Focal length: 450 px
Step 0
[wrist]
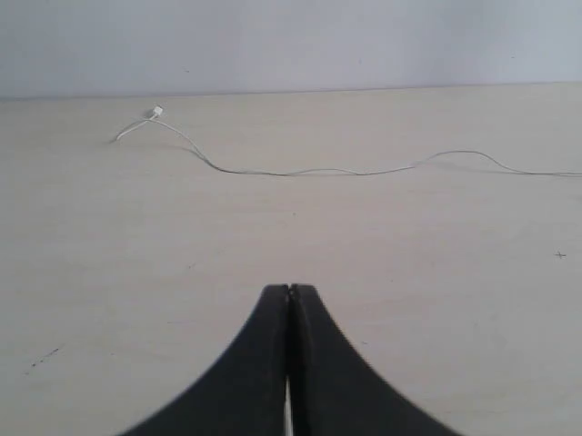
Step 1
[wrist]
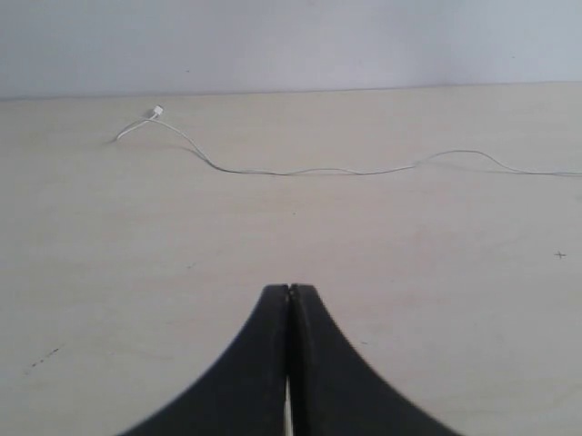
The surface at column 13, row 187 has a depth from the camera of 0.447 meters.
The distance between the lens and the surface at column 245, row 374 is 0.074 meters.
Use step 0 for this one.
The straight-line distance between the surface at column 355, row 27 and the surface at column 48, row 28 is 0.404 meters.
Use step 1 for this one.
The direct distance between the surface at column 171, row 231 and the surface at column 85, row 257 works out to 0.072 meters.
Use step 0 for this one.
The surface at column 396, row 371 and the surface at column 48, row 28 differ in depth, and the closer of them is the surface at column 396, row 371.
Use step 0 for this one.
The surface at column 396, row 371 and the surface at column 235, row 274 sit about 0.140 meters from each other.
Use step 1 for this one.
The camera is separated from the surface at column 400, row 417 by 0.063 meters.
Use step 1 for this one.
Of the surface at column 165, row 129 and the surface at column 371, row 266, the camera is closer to the surface at column 371, row 266.
